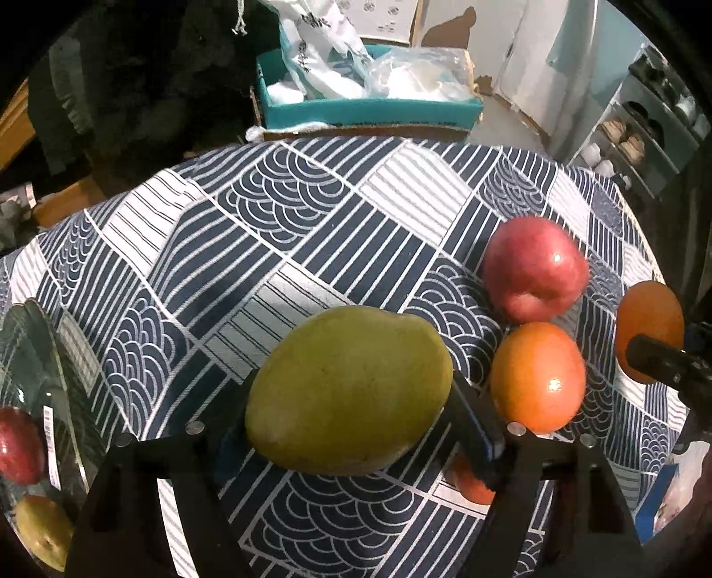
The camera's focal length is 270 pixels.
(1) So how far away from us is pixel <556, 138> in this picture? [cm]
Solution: 91.3 cm.
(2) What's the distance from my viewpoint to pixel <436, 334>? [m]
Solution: 0.105 m.
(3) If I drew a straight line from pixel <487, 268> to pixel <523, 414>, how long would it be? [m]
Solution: 0.090 m.
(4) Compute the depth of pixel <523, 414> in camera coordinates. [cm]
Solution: 11.0 cm.
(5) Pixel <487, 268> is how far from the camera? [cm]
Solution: 15.6 cm.
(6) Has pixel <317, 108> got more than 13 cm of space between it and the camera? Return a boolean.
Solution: True
